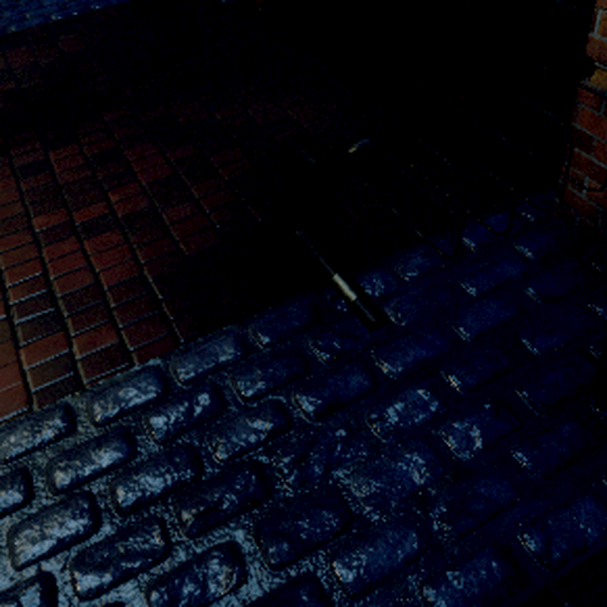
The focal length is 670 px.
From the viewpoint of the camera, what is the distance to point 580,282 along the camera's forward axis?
2.80 m

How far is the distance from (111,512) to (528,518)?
127 centimetres

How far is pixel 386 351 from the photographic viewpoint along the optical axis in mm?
2615

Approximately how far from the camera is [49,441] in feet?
7.94

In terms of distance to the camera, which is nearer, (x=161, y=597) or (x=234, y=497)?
(x=161, y=597)

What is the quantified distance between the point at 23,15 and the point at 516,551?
5.23 m

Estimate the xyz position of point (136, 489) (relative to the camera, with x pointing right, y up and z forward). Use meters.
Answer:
(-0.55, -0.57, 2.29)

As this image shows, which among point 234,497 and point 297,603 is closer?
point 297,603

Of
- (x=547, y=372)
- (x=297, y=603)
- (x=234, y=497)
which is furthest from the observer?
(x=547, y=372)

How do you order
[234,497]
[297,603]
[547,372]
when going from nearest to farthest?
[297,603] → [234,497] → [547,372]

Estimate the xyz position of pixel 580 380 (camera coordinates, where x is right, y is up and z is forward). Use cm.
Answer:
(95, -23, 250)

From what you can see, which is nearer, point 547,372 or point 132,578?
point 132,578

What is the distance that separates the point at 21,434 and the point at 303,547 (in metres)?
1.06

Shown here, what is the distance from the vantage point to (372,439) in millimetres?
2379

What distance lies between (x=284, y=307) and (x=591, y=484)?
1201mm

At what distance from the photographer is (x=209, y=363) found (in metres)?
2.61

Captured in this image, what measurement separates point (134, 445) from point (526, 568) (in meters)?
1.25

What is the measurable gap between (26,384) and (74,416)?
288 millimetres

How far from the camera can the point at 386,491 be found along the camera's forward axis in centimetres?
226

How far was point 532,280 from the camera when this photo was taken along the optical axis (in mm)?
2820

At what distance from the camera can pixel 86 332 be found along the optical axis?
9.08 ft

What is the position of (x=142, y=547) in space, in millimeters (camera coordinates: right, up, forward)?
(-495, -704, 2170)

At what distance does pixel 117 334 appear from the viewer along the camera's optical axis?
9.04 feet
